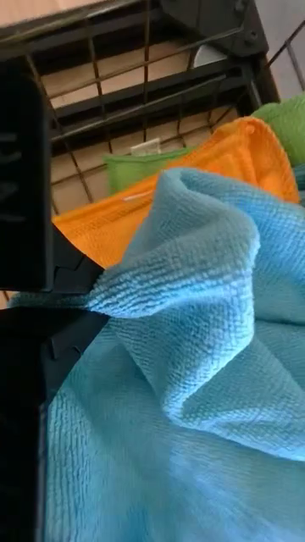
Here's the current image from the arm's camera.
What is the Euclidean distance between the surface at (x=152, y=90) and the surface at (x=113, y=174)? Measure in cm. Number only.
5.8

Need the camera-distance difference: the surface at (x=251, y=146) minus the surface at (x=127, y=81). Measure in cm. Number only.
-4.4

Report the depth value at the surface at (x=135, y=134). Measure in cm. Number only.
18.7

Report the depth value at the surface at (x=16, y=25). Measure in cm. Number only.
16.5

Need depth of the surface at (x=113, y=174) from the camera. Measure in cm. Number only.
17.8

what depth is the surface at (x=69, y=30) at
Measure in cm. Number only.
16.8

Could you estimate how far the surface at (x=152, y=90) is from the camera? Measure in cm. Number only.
17.3

